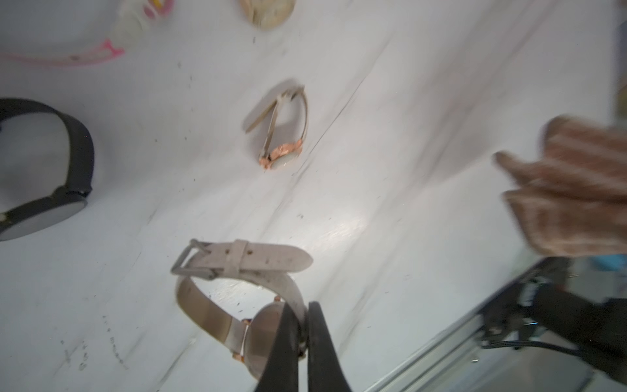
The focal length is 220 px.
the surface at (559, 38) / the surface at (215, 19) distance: 42 cm
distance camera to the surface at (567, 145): 14 cm
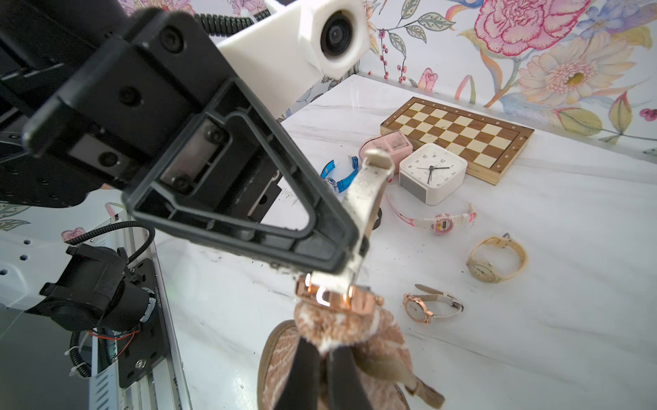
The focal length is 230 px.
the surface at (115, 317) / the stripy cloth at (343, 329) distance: 42 cm
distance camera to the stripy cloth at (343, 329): 7 cm
